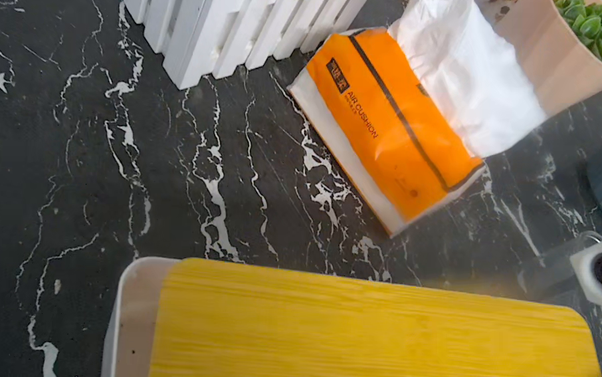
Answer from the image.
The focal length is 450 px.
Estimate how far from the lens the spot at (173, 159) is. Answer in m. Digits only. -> 0.329
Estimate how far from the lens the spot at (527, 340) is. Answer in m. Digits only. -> 0.211
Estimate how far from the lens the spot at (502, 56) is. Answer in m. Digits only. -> 0.376
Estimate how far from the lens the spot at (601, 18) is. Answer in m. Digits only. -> 0.482
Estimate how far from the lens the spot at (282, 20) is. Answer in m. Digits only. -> 0.374
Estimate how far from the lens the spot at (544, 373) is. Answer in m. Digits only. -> 0.206
